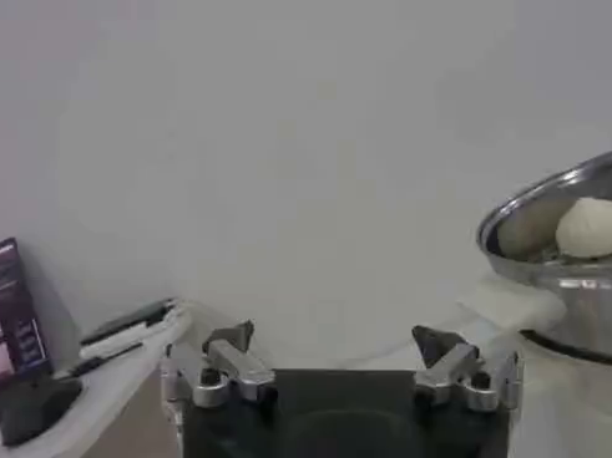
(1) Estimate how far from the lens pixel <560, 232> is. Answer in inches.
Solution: 16.8 inches.
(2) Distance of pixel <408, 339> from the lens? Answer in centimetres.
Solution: 70.9 centimetres.
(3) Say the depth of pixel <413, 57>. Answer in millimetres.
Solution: 609 millimetres.
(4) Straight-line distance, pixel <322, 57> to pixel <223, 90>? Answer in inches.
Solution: 6.4 inches.
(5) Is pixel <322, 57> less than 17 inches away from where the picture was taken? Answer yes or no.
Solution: No.
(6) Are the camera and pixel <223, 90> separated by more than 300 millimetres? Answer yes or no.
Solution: Yes.
